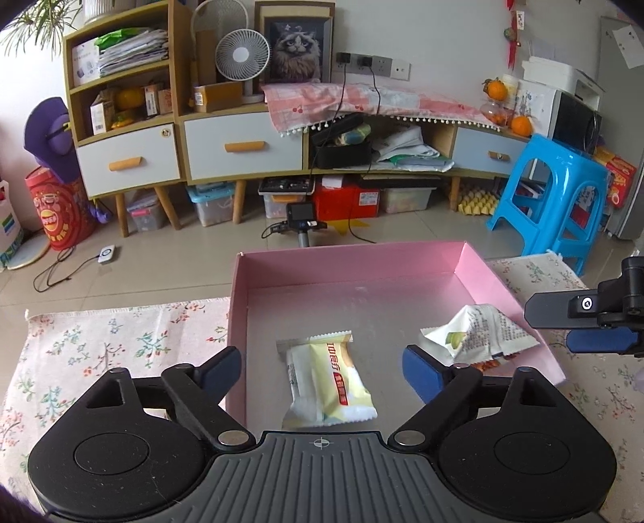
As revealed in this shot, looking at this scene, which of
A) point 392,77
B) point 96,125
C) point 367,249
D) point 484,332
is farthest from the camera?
point 392,77

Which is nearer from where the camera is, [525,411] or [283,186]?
[525,411]

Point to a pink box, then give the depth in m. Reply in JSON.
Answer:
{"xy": [354, 260], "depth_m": 0.302}

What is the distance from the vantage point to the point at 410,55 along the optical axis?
0.934 meters

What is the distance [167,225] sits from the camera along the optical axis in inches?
39.32

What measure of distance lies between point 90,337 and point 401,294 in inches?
13.04

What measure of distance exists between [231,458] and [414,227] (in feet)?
3.558

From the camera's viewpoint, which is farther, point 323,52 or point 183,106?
point 323,52

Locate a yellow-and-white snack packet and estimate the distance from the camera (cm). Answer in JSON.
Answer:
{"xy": [328, 380], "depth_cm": 20.7}

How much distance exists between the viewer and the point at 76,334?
23.7 centimetres

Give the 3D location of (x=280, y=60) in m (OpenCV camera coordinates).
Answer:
(-0.153, -0.778, 0.864)

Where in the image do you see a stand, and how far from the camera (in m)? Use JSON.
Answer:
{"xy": [300, 219], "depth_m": 0.824}

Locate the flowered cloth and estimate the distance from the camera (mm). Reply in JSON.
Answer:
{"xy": [121, 342], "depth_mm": 240}

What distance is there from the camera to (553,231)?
776 mm

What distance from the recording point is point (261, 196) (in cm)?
106.1

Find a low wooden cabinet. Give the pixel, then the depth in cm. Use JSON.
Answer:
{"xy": [242, 149], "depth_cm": 81.6}

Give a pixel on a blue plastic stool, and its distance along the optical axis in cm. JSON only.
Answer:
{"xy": [560, 201], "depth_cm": 72.7}

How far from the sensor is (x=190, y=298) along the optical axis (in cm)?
75.2

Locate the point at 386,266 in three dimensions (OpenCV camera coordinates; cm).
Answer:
(6.7, -1.2, 31.2)

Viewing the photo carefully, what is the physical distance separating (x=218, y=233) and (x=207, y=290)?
273mm

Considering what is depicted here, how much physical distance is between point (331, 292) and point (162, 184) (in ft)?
2.651

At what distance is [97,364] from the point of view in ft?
0.710

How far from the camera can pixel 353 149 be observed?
2.909ft
